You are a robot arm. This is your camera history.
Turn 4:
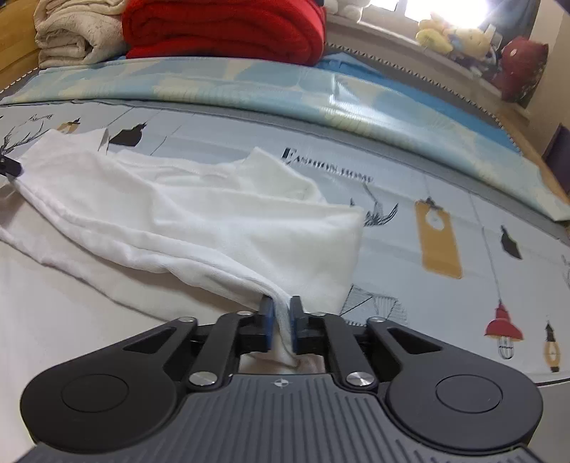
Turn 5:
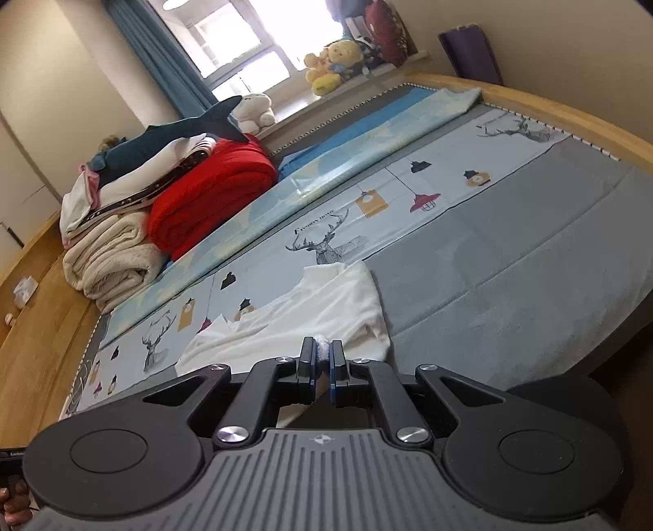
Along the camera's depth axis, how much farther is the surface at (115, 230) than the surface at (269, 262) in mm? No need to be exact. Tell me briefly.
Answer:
Approximately 325 mm.
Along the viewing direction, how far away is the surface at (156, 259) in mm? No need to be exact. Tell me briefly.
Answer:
1196 mm, roughly.
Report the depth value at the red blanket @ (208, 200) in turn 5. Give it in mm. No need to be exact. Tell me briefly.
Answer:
About 1099 mm from the camera.
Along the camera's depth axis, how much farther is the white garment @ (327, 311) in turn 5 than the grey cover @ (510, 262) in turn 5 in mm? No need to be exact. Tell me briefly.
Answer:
That's about 117 mm.
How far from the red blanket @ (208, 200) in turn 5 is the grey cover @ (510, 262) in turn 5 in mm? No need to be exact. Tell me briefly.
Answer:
My estimate is 1040 mm.
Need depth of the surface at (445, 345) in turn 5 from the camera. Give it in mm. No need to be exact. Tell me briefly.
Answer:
Roughly 395 mm from the viewpoint.
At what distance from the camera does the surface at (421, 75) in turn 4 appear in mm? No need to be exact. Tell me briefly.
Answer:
I'd say 853 mm.
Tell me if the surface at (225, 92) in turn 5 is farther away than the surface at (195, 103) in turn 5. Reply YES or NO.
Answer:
YES.
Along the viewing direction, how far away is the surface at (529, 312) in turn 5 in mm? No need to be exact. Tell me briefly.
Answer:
Around 351 mm.
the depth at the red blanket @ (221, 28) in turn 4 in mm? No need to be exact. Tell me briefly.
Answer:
Roughly 502 mm from the viewpoint.
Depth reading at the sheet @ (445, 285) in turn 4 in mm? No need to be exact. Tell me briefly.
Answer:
It's 249 mm away.
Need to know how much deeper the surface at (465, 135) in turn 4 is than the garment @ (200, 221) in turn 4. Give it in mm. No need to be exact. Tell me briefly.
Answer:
345 mm more distance.
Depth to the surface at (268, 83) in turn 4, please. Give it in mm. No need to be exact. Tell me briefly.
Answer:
The surface at (268, 83) in turn 4 sits about 483 mm away.
